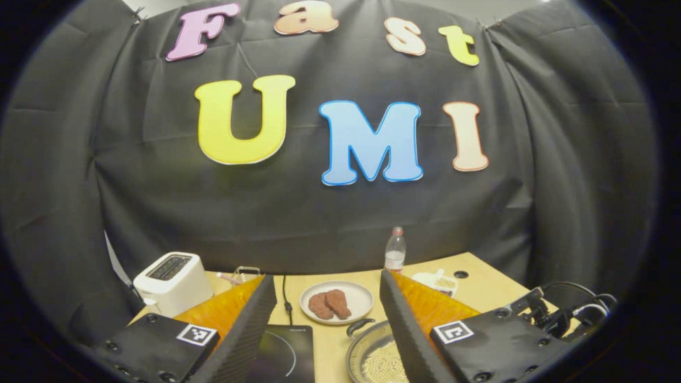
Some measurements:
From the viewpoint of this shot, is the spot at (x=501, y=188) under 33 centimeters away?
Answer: No.
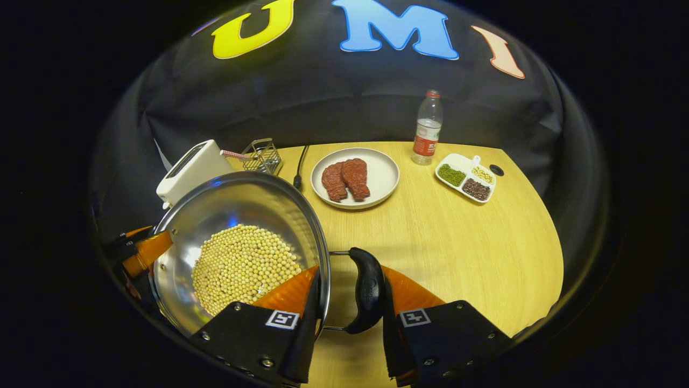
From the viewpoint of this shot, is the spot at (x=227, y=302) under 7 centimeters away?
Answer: No.
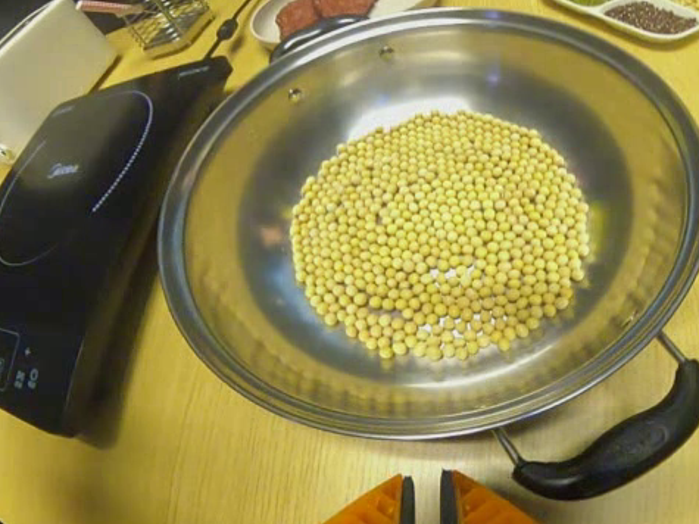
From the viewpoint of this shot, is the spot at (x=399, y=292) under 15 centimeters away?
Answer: No.
